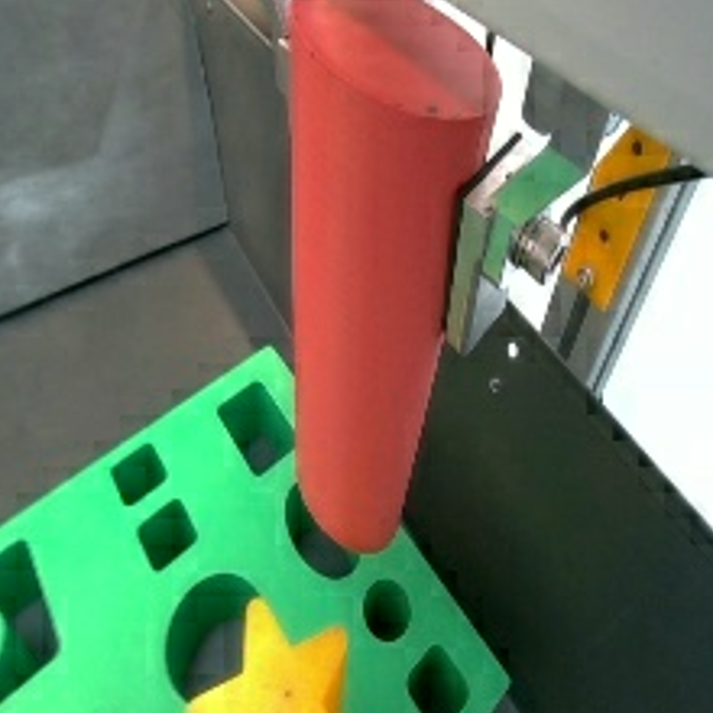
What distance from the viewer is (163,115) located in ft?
1.629

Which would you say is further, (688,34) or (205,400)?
(205,400)

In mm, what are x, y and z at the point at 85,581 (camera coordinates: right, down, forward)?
(-149, 93, 282)

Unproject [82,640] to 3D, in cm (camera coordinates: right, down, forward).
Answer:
(-14.2, 11.0, 26.7)

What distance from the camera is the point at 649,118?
0.216 ft

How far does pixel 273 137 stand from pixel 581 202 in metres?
0.264

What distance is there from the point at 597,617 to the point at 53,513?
0.307 m

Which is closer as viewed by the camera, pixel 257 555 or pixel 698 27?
pixel 698 27

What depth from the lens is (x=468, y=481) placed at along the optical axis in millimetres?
316

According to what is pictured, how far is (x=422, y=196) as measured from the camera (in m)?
0.115

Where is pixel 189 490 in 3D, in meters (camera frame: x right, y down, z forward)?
(-0.102, 0.062, 0.314)

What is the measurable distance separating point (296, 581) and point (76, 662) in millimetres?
114

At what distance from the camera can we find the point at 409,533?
1.191 ft

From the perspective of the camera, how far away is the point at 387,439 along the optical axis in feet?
0.552

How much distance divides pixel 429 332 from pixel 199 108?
44.7 cm

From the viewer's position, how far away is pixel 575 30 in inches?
2.65

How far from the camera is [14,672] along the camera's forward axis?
27.6 centimetres

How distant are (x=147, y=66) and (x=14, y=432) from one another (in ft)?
0.929

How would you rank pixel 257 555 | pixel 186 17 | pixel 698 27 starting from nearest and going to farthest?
pixel 698 27 < pixel 257 555 < pixel 186 17

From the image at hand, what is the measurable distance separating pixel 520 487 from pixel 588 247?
10.9 centimetres

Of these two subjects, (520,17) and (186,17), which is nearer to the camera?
(520,17)

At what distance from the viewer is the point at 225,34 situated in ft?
1.546

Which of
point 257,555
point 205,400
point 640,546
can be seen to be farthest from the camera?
point 205,400
